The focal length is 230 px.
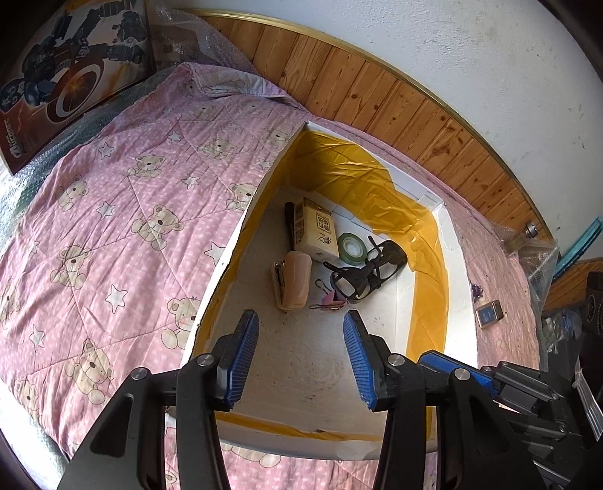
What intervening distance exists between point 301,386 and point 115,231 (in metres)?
0.277

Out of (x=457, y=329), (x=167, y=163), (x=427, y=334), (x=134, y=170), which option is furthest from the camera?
(x=167, y=163)

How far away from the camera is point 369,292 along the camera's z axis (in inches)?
11.53

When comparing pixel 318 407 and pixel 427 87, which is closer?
pixel 318 407

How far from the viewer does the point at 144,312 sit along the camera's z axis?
185mm

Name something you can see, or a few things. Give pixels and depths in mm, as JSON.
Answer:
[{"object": "pink teddy-bear quilt", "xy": [113, 234], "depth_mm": 209}]

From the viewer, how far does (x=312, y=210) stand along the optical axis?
0.948 feet

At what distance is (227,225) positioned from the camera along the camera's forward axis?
277 millimetres

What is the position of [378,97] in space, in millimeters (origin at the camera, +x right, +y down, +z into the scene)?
(203, -414, 478)

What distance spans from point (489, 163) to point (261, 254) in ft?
2.431

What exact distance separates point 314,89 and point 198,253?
0.531 meters

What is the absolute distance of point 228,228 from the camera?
27.5 centimetres

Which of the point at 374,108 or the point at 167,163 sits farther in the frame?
the point at 374,108

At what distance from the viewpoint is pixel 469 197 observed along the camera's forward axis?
2.065 feet

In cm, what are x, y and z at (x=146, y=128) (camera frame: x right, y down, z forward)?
(-27.3, -22.4, 29.6)

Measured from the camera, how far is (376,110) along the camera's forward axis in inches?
20.09

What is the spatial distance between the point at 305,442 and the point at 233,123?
0.497 m

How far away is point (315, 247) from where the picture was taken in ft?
0.875
